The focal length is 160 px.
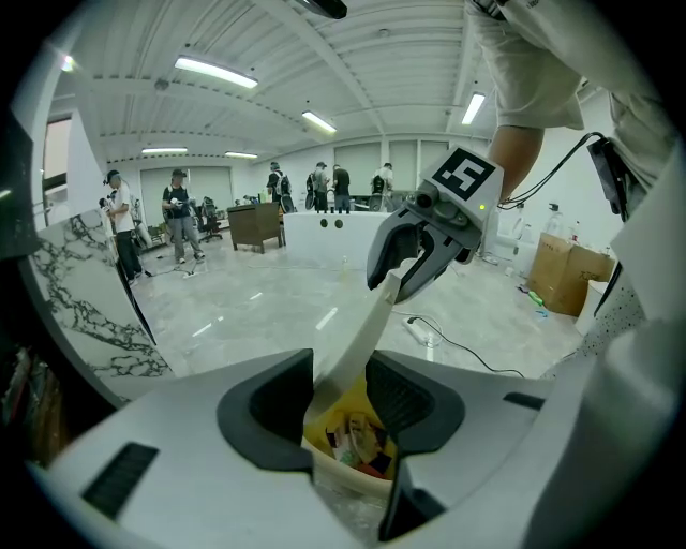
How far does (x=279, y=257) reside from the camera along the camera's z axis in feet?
7.184

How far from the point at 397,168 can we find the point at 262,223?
4.276m

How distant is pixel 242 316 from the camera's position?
39.86 inches

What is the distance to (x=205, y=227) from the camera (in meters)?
3.845

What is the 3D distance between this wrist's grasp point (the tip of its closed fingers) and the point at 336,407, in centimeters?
49.4

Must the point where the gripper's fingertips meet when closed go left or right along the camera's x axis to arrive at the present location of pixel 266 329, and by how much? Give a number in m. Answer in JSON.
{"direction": "left", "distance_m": 0.462}

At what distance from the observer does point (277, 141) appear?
13.818 feet

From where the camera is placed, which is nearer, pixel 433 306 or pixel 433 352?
pixel 433 352

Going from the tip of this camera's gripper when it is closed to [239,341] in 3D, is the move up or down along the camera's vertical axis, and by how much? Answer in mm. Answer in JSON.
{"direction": "down", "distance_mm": 347}

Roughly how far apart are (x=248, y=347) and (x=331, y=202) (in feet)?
15.058

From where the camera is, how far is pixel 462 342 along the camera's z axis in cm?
77.5

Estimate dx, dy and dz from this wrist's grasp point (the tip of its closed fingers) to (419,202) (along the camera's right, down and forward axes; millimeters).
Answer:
(86, -137, 66)

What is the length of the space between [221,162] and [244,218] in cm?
488.8

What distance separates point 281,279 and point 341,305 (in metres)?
0.730

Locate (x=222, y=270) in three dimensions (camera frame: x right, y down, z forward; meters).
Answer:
(-1.470, -0.012, 1.765)

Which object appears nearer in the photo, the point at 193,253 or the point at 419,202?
the point at 419,202

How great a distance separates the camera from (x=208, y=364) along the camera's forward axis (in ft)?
2.066

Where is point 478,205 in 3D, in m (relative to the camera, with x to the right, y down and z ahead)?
(0.137, -0.066, 0.127)

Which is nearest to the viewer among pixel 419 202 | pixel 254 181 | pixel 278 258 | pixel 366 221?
pixel 419 202

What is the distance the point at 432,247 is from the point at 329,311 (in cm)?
99.7

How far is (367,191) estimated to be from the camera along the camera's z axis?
491.6 cm

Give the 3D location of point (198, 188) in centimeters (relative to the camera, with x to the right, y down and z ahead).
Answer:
(-498.0, -293.4, 425.5)

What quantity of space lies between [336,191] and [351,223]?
8.680 feet

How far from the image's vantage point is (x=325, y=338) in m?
0.871

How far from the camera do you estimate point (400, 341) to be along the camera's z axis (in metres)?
0.838

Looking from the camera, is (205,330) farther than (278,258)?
No

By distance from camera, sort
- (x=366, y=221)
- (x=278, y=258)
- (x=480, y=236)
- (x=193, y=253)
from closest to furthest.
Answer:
(x=480, y=236), (x=366, y=221), (x=278, y=258), (x=193, y=253)
